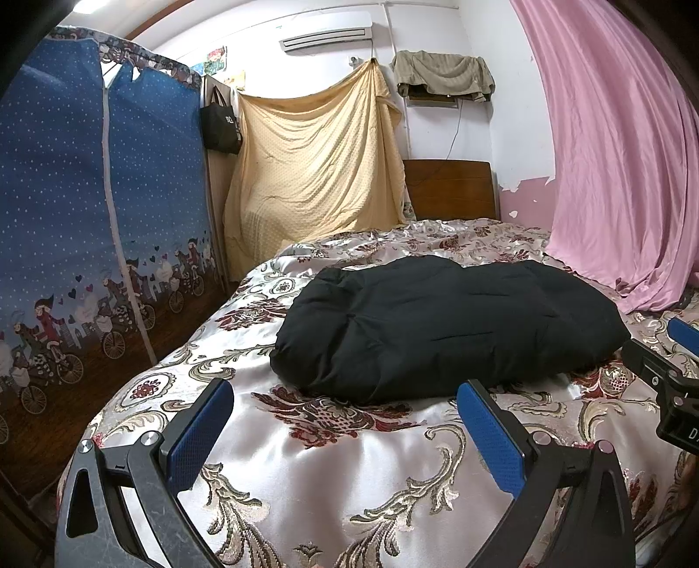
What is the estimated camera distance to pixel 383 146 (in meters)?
1.714

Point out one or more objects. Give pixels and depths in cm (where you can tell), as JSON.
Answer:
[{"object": "black padded garment", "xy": [445, 323], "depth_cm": 28.0}, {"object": "bed", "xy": [332, 440], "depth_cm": 17.1}, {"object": "blue fabric wardrobe", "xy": [87, 210]}]

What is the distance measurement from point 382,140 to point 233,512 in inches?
80.98

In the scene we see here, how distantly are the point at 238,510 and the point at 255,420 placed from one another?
8.4cm

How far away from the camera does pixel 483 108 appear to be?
1559mm

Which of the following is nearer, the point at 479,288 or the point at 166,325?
the point at 479,288

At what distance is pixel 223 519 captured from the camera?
10.0cm

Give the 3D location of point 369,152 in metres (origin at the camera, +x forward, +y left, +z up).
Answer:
(1.575, -0.156, 1.004)

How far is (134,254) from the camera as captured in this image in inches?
28.75

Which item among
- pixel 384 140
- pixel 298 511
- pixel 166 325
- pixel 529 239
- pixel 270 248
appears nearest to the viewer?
pixel 298 511

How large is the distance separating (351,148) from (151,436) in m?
1.843

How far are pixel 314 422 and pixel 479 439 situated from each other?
0.530 ft

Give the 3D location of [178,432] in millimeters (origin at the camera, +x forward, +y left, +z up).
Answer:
(68, 54, -42)

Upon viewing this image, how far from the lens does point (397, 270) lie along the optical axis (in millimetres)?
417

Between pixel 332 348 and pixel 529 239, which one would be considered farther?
pixel 529 239

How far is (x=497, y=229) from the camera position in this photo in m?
1.301

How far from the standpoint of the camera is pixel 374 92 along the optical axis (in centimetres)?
153.3

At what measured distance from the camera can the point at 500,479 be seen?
64mm
